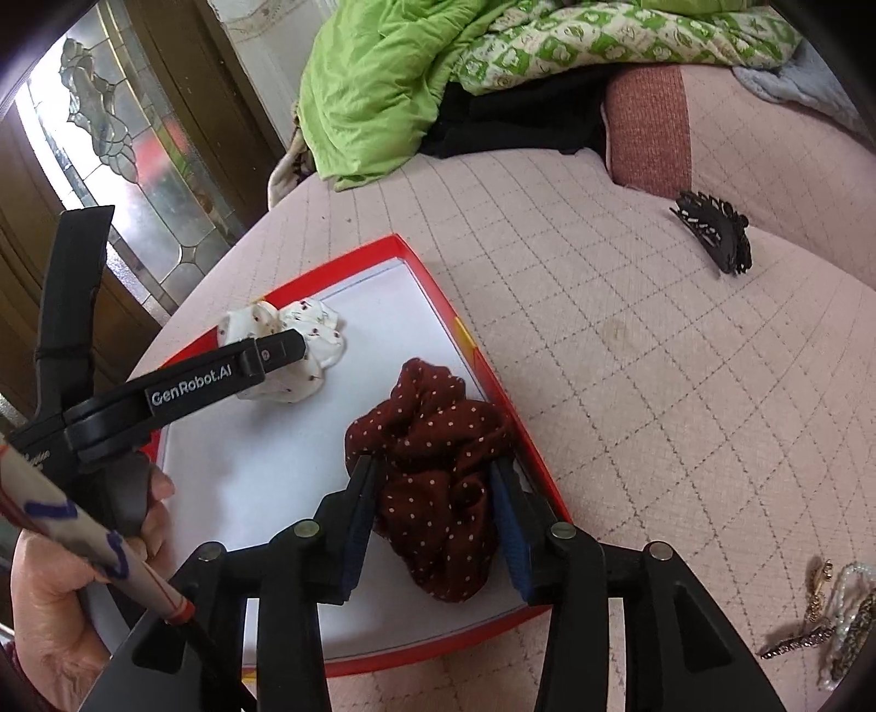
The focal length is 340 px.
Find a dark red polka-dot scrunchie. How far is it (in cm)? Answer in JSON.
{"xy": [436, 441], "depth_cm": 12.3}
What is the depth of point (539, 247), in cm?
24.4
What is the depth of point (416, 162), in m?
0.386
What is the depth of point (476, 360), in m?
0.160
